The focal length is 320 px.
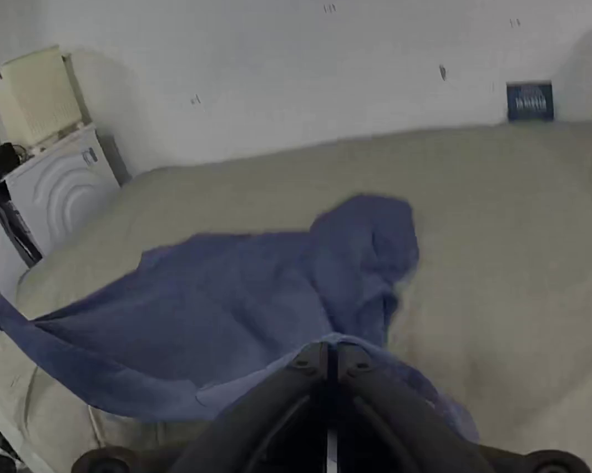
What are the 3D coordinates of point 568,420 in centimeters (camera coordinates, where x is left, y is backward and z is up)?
(-26.4, -20.1, -19.7)

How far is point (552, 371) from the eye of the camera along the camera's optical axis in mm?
249

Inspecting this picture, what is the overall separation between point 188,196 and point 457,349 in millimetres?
897

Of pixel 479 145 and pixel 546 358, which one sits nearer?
pixel 546 358

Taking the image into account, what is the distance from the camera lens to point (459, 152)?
0.732 meters

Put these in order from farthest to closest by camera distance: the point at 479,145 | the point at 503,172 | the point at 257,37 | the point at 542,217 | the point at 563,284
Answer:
1. the point at 257,37
2. the point at 479,145
3. the point at 503,172
4. the point at 542,217
5. the point at 563,284

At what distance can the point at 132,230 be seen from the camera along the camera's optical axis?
894 mm

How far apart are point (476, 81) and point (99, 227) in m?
1.419

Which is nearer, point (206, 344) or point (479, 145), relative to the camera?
point (206, 344)

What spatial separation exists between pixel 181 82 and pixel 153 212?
23.95 inches

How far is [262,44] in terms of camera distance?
100.2cm

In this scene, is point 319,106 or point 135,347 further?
point 319,106

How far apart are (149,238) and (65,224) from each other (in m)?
0.754

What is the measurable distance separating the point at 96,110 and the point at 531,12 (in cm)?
200.3

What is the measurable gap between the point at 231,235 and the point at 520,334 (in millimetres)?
571

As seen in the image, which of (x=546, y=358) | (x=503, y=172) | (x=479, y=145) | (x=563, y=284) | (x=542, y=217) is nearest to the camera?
(x=546, y=358)

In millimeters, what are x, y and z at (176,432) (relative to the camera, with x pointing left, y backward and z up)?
(152, -328, -240)

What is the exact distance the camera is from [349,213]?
1.917ft

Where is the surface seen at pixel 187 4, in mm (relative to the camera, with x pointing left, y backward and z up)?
(456, -970, 883)

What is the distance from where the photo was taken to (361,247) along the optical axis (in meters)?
0.501

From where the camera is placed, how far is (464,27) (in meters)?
0.757

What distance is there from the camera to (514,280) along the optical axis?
1.201ft

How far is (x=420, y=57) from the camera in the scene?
0.868 m
